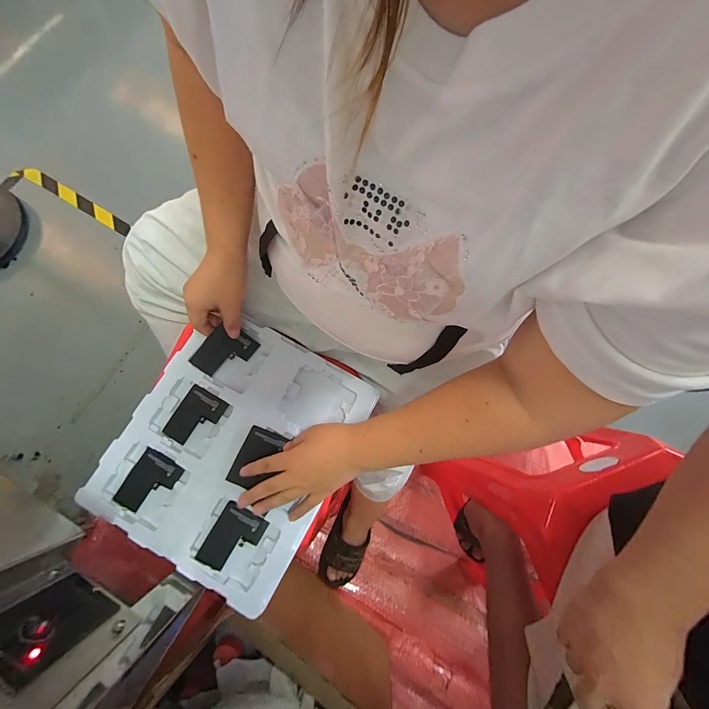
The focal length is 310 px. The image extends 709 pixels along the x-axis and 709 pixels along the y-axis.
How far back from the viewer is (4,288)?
39.68 inches

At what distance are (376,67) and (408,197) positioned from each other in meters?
0.057

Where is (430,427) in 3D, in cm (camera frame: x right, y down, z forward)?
(7.0, 6.7, 28.6)

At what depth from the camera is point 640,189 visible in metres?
0.109

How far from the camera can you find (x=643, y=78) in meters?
0.093

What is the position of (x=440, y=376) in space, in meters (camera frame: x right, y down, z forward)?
(0.108, 0.027, 0.389)

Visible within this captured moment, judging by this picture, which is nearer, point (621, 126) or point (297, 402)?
point (621, 126)

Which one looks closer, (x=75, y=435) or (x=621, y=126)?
(x=621, y=126)

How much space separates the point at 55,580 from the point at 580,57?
0.506 meters

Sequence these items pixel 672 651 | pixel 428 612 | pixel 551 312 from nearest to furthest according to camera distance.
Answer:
pixel 551 312
pixel 672 651
pixel 428 612

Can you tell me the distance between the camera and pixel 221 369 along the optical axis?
441mm

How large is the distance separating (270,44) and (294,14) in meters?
0.018

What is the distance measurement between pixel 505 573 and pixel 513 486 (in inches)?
5.50

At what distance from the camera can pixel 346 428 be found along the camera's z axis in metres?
0.342

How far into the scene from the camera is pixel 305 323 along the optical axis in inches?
18.16

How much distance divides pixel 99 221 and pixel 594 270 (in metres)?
1.407

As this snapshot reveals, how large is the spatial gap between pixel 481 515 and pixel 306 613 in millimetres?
449

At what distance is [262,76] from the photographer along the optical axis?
153mm

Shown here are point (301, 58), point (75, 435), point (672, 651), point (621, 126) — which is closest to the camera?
point (621, 126)

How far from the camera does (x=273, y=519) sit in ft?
1.320

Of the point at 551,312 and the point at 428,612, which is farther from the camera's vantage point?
the point at 428,612

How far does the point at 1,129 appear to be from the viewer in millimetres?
1737

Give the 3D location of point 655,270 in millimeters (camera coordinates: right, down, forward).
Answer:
(111, -31, 115)
